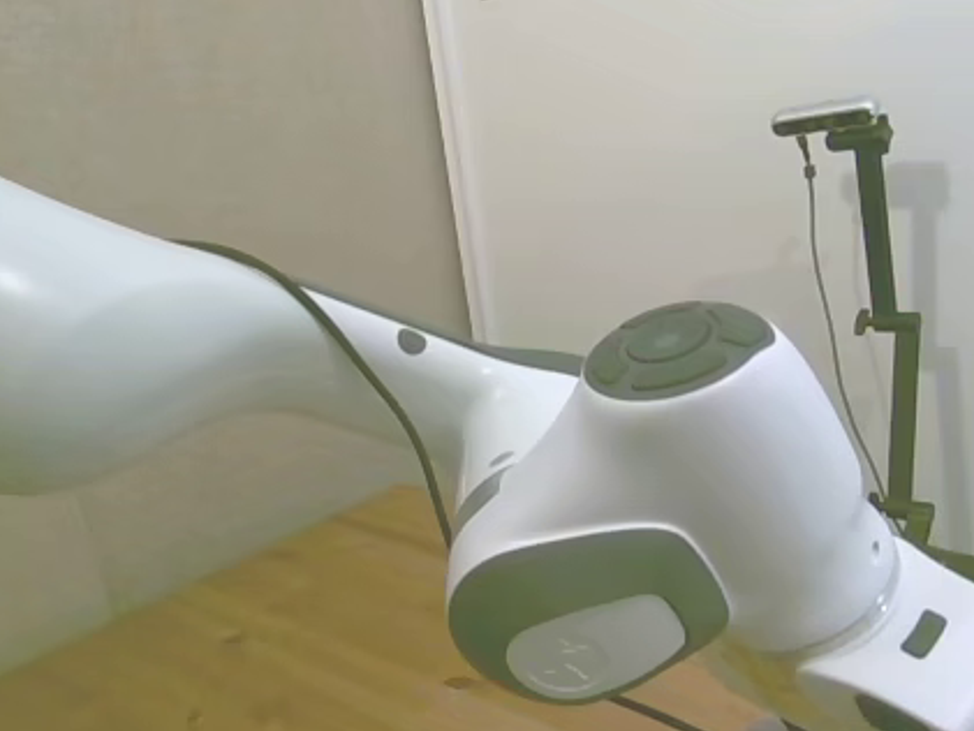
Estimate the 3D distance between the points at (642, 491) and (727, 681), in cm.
22.4
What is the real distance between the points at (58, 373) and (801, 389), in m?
0.26
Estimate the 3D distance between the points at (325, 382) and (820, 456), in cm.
22.2
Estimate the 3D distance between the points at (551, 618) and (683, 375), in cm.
10.3
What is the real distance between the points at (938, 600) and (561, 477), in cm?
16.3
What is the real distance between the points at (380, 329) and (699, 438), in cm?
17.3
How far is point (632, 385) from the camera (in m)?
0.32
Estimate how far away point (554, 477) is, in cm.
34.1
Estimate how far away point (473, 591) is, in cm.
34.6
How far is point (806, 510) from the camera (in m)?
0.33
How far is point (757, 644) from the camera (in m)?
0.37
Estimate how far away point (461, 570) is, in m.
0.35
